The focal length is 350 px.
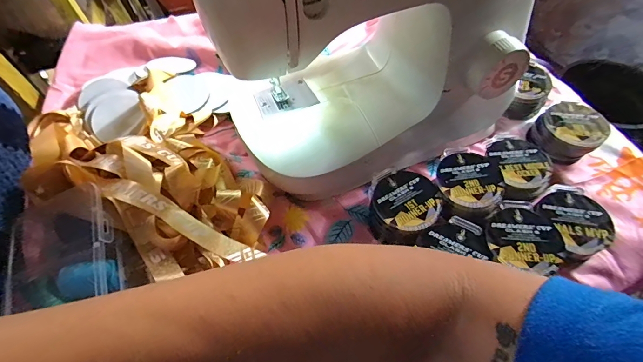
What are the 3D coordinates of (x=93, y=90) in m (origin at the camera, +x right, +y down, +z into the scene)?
(-0.334, -0.133, 0.519)

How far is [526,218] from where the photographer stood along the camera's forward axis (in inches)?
14.94

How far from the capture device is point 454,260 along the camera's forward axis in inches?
8.00

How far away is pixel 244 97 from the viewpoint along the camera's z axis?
1.451 feet

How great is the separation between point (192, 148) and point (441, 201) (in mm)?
307

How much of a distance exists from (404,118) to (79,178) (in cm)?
37.0

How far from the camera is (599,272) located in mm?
387

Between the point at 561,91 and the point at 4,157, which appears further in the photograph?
the point at 561,91

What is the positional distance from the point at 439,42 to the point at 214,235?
0.315 metres

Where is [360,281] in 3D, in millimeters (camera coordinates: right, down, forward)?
(19, 49, 172)

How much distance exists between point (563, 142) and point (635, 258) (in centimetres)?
15.1

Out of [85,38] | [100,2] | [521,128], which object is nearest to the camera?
[521,128]

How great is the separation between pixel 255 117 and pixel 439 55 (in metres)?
0.218

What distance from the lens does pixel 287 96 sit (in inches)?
16.88

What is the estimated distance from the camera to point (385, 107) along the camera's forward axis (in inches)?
16.57

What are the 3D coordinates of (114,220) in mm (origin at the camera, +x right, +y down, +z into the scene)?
(-210, 40, 360)

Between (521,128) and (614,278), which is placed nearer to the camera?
(614,278)

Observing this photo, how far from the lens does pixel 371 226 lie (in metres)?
0.423

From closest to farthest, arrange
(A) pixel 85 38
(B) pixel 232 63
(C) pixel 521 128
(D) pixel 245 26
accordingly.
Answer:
(D) pixel 245 26, (B) pixel 232 63, (C) pixel 521 128, (A) pixel 85 38

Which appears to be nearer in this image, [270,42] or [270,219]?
[270,42]

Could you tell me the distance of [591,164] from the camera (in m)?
0.462

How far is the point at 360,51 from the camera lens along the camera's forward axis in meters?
0.480

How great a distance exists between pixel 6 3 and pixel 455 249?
2083mm
